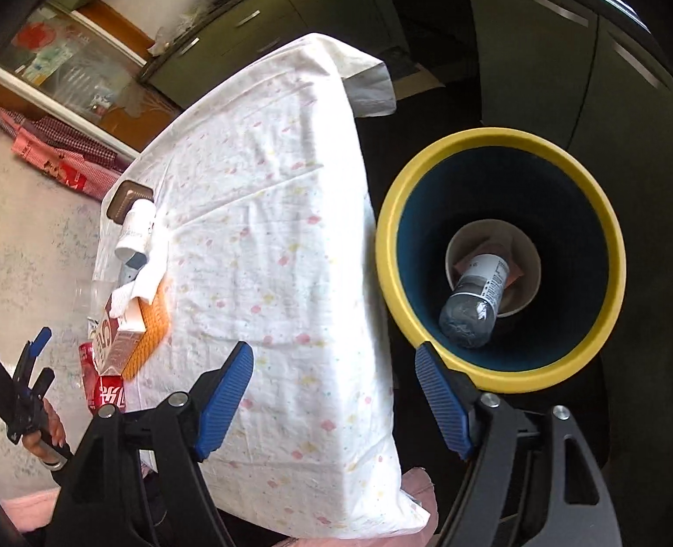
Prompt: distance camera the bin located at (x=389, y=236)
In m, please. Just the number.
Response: 0.22

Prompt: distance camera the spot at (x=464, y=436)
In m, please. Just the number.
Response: 0.06

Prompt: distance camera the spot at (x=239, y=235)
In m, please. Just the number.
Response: 0.23

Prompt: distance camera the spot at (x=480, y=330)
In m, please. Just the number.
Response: 0.23

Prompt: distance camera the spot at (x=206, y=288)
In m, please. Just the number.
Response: 0.23

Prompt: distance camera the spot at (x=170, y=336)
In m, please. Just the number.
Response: 0.24

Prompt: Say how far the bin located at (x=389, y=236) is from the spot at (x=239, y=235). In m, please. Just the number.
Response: 0.13

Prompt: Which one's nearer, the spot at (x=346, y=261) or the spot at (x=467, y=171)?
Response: spot at (x=346, y=261)

